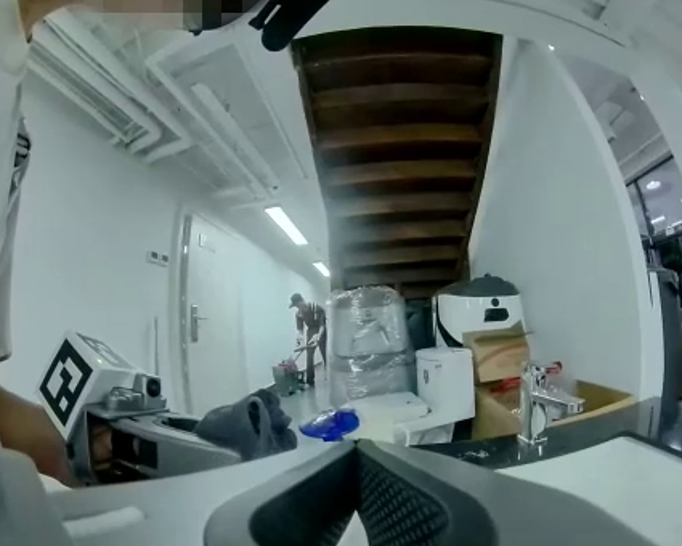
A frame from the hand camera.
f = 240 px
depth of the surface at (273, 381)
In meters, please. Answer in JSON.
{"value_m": 3.21}
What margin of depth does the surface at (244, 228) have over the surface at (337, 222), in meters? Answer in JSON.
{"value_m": 0.95}
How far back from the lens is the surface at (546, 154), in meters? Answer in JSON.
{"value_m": 1.03}
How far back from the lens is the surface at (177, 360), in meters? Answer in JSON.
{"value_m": 1.73}
